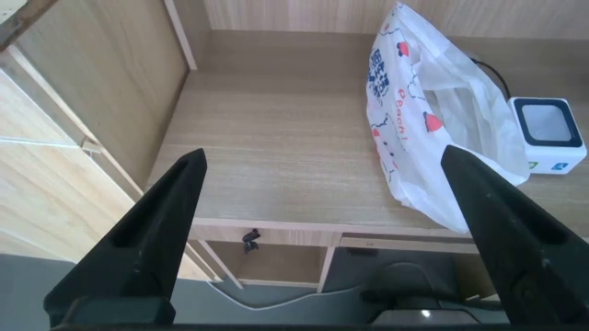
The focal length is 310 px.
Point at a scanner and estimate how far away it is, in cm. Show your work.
Position in the image: (548, 129)
Edge pixels: (540, 97), (562, 174)
Span in pixels = √((562 - 540)² + (174 - 97)²) = 80 px
Real span ≈ 11.5 cm
Distance from the camera = focal length × real span / span in pixels = 310 × 11.5 / 80 = 44.6 cm
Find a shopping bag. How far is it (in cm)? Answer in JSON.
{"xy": [433, 119], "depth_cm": 34.6}
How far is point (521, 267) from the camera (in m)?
0.081
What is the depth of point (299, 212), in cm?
40.8
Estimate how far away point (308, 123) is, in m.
0.496
